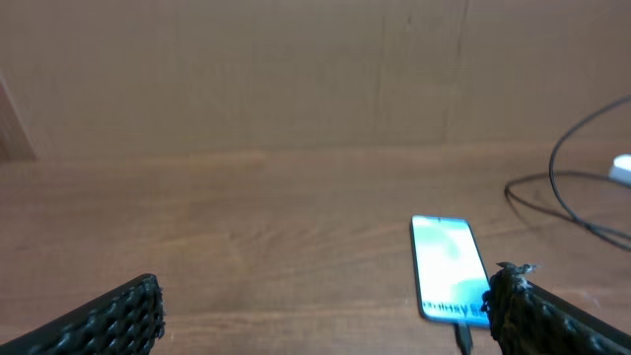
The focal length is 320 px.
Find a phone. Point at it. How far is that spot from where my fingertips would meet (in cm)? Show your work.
Where the fingertips would meet: pixel (313, 291), depth ≈ 9.5 cm
Phone: pixel (452, 280), depth ≈ 34.3 cm
Forward = object depth - fingertip depth = 34.3 - 9.5 = 24.8 cm
Right of the fingertips ≈ 14.7 cm
Down from the fingertips ≈ 7.7 cm
Total distance = √(forward² + right² + down²) = √(24.8² + 14.7² + 7.7²) = 29.8 cm
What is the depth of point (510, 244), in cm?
40.1
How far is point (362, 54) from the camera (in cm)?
57.2
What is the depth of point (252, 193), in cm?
50.9
